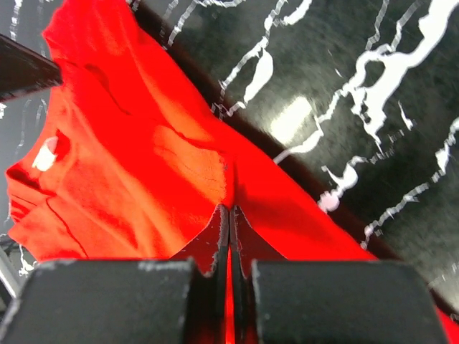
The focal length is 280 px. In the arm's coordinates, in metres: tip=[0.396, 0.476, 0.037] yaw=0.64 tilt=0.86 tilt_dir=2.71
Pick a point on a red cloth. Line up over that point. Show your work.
Red cloth: at (145, 165)
Spot straight below the gripper: (246, 203)
Offset right in the image ≈ -0.060 m
Offset up in the image ≈ 0.022 m
Image right, in the arm's axes = (cos(yaw), sin(yaw)) = (cos(0.64), sin(0.64)) = (0.802, 0.597)
Image up, in the arm's axes = (-sin(yaw), cos(yaw)) = (-0.597, 0.802)
Move = offset right × image right + offset up × image up = -0.060 × (0.802, 0.597) + 0.022 × (-0.597, 0.802) = (-0.061, -0.018) m
New position = tip + move = (0.396, 0.476) + (-0.061, -0.018) = (0.335, 0.458) m
Length of the move = √((-0.061)² + (-0.018)²) = 0.064 m
Already lined up (within 0.02 m)? 0.064 ≥ 0.02, so no
